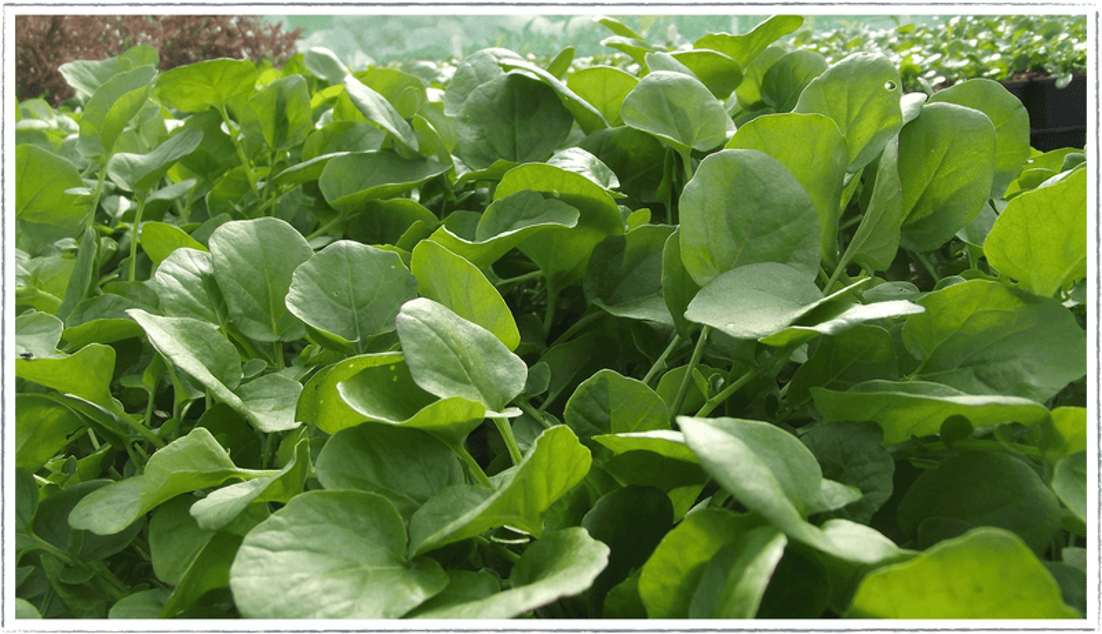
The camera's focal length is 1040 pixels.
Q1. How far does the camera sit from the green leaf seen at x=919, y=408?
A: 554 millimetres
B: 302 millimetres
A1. B: 302 millimetres

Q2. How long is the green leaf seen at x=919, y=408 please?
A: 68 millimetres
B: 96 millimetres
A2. A: 68 millimetres

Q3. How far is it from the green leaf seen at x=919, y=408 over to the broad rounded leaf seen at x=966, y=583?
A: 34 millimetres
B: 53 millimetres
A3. B: 53 millimetres

